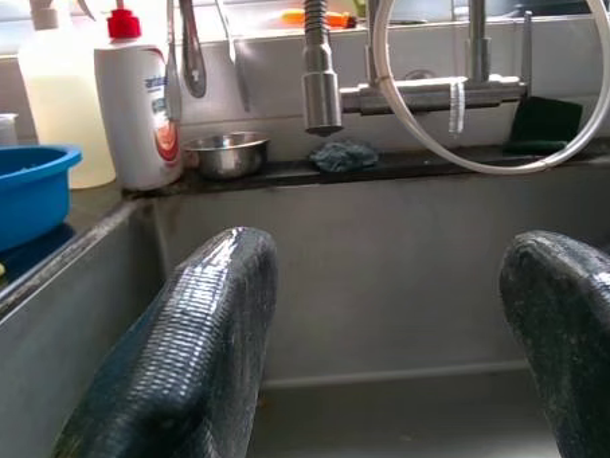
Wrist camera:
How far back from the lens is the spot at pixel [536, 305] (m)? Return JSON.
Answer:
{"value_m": 0.086}
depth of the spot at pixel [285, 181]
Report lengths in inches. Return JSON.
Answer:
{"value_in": 20.8}
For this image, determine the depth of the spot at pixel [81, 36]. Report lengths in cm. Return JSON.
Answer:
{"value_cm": 52.6}
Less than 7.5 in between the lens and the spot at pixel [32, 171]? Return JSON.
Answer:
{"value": false}
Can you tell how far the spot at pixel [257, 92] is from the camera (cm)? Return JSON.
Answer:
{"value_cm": 55.9}
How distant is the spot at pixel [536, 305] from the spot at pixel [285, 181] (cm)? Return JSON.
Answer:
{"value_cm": 45.1}
